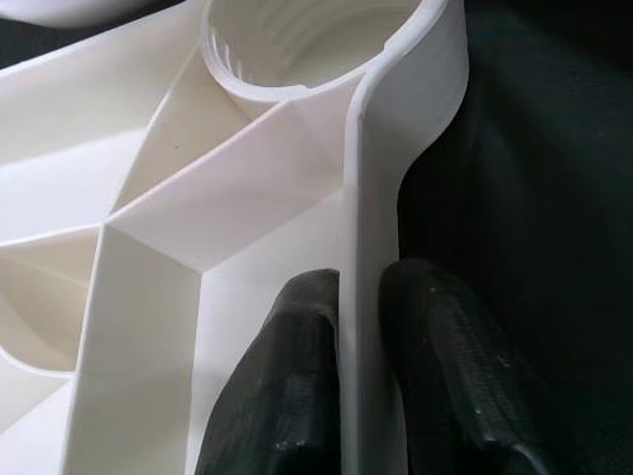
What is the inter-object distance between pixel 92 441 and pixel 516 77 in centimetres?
12.4

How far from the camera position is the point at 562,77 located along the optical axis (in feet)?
0.39

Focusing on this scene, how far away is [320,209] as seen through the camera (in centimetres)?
12.9

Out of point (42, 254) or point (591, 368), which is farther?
point (42, 254)

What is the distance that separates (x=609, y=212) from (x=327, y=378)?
0.07 metres

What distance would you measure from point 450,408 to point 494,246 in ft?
0.20

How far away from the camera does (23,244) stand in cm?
14.0

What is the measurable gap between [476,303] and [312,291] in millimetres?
25

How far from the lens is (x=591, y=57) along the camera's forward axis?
4.62 inches

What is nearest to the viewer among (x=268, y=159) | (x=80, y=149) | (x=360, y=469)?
(x=360, y=469)

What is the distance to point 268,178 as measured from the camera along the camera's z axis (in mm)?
121

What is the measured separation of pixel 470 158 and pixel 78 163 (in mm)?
136

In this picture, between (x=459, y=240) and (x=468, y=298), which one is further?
(x=459, y=240)

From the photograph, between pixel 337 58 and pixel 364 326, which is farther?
pixel 337 58

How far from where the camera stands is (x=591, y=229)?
0.10 m

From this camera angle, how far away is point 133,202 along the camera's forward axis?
0.12m

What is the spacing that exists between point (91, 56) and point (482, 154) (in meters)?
0.12

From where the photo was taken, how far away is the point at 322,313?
0.242 feet

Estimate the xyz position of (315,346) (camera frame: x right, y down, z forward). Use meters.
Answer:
(0.000, 0.014, 0.068)

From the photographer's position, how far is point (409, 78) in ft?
0.30

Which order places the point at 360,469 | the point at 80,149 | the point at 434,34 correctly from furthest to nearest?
the point at 80,149 > the point at 434,34 > the point at 360,469

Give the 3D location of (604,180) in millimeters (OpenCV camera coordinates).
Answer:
(60, -12, 106)

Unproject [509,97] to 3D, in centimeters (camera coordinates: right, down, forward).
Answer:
(4.6, -3.3, 12.2)
